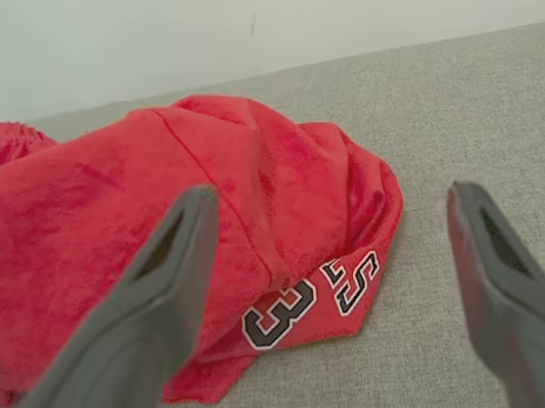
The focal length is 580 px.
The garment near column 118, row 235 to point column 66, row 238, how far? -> around 0.6 in
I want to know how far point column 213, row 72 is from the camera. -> around 26.5 in
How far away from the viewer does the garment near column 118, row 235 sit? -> around 7.9 in
